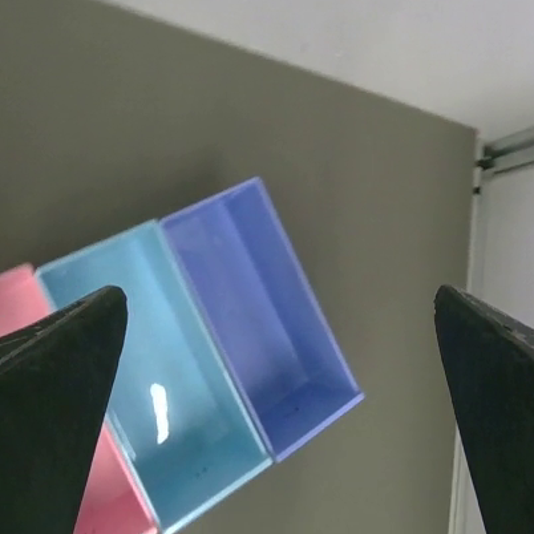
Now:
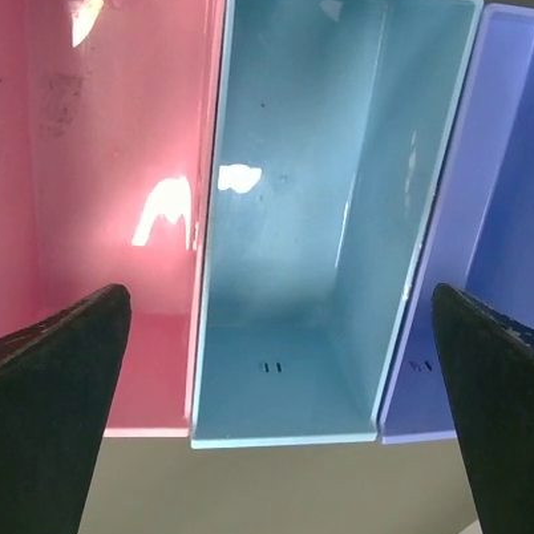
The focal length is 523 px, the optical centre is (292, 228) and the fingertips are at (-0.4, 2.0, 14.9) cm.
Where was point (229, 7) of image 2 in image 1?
[46, 295]
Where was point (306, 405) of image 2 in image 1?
[228, 473]
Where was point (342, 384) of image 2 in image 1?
[242, 449]
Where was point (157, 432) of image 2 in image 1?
out of view
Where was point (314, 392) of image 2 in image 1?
[229, 465]
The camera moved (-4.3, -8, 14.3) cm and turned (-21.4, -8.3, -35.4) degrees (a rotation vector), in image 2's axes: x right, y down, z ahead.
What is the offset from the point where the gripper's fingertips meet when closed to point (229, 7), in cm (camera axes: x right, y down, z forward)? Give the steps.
Match in image 1: (46, 295)
Lens distortion: small
Corrected for the turn = (46, 295) rotated by (21.4, 8.3, 35.4) degrees = (182, -27)
Parallax in x = 182 - 229 = -47 px
Pixels from centre = 182 - 292 = -110 px
Depth = (focal length * move right - pixels from centre * move ahead) / parallax = (523 * (-4.3) - (-110) * 14.3) / (-47) = (-2248.9 - (-1573)) / (-47) = -675.9 / (-47) = 14.4 cm
Right of the camera = (x - centre x) * depth / focal length = (229 - 292) * 14.4 / 523 = -1.7 cm
Down from the camera = (y - centre y) * depth / focal length = (7 - 228) * 14.4 / 523 = -6.1 cm
Offset = (right, down, depth) - fingertips = (-1.7, -6.1, 14.4) - (-0.4, 2.0, 14.9) = (-1.3, -8.1, -0.5) cm
Would closing now pinch that exact spot? no
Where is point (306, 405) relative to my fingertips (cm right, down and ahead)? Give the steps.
Match in image 1: (228, 473)
Lens distortion: small
Corrected for the turn = (228, 473) rotated by (21.4, 8.3, 35.4) degrees = (241, 219)
Parallax in y = 219 - 405 = -186 px
Pixels from centre = 219 - 228 = -9 px
Depth = (focal length * move down - pixels from centre * move ahead) / parallax = (523 * (-8) - (-9) * 14.3) / (-186) = (-4184 - (-128.7)) / (-186) = -4055.3 / (-186) = 21.8 cm
Right of the camera = (x - centre x) * depth / focal length = (306 - 292) * 21.8 / 523 = 0.6 cm
Down from the camera = (y - centre y) * depth / focal length = (405 - 228) * 21.8 / 523 = 7.4 cm
Offset = (right, down, depth) - fingertips = (0.6, 7.4, 21.8) - (-0.4, 2.0, 14.9) = (1.0, 5.4, 6.9) cm
Would closing now pinch that exact spot? no
